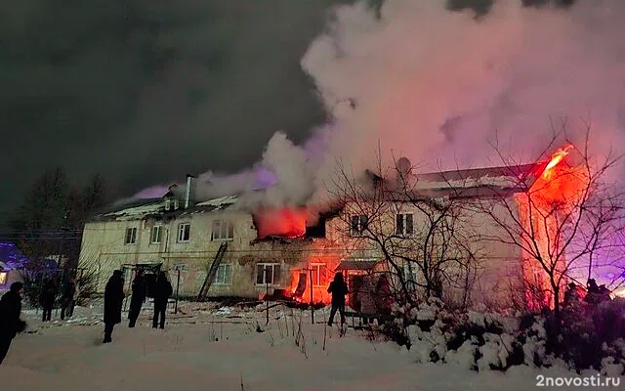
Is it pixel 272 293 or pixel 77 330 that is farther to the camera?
pixel 272 293

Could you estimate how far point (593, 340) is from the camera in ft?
21.1

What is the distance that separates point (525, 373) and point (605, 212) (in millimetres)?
4609

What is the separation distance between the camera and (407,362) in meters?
7.67

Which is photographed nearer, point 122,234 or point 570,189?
point 570,189

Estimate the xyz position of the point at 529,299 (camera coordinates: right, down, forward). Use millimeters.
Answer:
(5421, 2595, 10602)

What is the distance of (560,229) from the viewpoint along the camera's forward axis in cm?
849

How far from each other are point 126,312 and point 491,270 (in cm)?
1836

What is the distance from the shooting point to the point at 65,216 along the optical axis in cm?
4275

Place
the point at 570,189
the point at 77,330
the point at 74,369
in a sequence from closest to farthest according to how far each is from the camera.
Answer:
the point at 74,369, the point at 77,330, the point at 570,189

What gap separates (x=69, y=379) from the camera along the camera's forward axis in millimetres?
6500

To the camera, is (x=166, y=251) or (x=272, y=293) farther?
(x=166, y=251)

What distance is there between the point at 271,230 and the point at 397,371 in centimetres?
2289

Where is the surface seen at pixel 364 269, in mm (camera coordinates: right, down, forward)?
(2914, 4113, 23703)

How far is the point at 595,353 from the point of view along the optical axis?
6.31 meters

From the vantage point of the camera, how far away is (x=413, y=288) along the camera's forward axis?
37.7 ft

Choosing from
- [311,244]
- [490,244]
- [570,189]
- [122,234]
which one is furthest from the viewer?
[122,234]

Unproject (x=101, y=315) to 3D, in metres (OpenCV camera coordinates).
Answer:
(-9.61, 5.44, 19.31)

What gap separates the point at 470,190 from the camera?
2330cm

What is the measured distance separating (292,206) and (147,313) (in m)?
12.1

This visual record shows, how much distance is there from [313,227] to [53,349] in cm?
1946

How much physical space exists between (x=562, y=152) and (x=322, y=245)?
14113 mm

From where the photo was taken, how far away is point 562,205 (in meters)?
11.3
